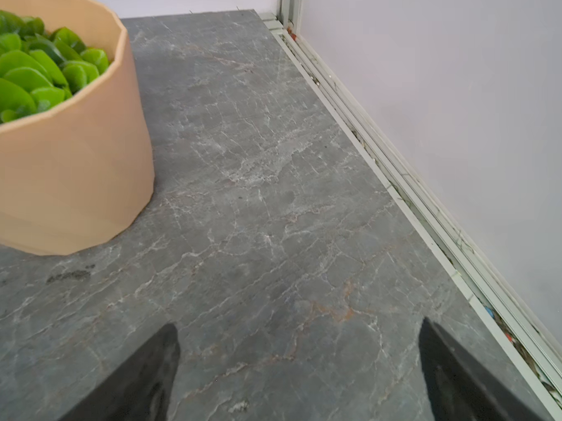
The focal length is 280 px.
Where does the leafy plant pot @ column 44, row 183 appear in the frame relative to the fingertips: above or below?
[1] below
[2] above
[2]
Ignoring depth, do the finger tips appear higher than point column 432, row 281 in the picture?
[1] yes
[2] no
[2]
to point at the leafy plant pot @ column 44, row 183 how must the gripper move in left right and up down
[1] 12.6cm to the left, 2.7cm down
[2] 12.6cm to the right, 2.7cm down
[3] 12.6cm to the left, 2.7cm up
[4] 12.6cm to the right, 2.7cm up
[3]
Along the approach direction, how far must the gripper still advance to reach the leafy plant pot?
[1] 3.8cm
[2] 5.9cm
[2]
